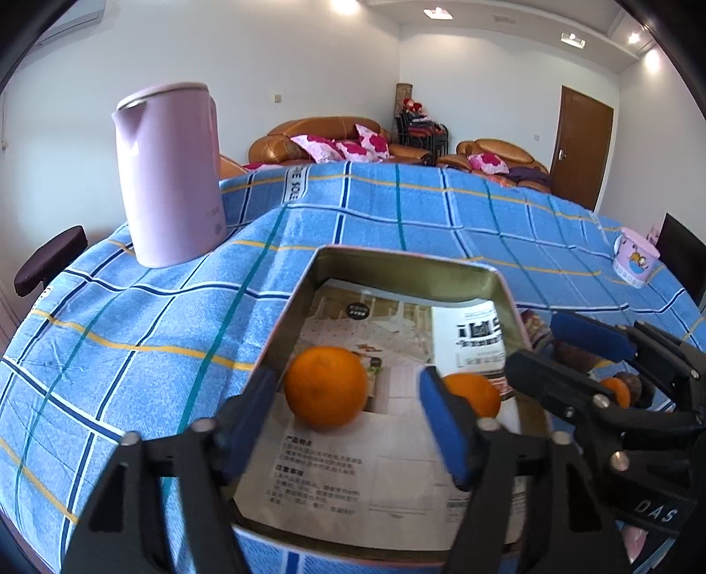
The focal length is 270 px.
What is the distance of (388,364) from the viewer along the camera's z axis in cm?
17.9

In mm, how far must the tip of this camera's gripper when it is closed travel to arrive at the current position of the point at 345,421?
26

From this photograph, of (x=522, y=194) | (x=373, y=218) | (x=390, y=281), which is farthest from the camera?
(x=522, y=194)

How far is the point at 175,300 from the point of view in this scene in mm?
221

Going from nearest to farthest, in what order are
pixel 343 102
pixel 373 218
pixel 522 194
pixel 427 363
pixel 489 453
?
pixel 489 453 → pixel 427 363 → pixel 373 218 → pixel 522 194 → pixel 343 102

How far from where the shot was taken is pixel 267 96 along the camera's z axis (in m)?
1.940

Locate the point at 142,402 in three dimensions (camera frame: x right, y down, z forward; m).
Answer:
(-0.138, 0.068, 0.136)

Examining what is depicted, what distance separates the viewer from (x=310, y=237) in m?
0.311

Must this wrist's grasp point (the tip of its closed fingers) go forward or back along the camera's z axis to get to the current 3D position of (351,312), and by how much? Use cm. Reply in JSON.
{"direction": "forward", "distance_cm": 8.6}

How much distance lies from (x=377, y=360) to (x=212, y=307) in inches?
5.54

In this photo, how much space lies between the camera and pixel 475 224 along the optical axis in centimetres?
35.0

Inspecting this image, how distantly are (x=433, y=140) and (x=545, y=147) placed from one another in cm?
173.9

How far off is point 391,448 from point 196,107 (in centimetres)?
35.8

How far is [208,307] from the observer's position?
0.208 metres

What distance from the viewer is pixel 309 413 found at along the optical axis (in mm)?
124

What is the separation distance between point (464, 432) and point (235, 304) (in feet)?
0.649

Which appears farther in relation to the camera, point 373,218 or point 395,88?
point 395,88

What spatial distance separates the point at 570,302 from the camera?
0.235 meters

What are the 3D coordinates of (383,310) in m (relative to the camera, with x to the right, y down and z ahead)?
(0.031, 0.007, 0.219)

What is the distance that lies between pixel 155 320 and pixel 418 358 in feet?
0.741

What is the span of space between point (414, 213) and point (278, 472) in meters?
0.348

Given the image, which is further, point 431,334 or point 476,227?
point 476,227

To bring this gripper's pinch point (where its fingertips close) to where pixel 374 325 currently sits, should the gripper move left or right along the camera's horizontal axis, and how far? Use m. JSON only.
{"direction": "right", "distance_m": 0.023}

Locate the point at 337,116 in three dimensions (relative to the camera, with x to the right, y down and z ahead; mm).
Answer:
(-83, -2079, 2513)

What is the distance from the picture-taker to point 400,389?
164 mm

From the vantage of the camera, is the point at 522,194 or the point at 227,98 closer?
the point at 522,194

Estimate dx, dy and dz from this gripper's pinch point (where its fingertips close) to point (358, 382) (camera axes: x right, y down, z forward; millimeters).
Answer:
(7, 6, 3)
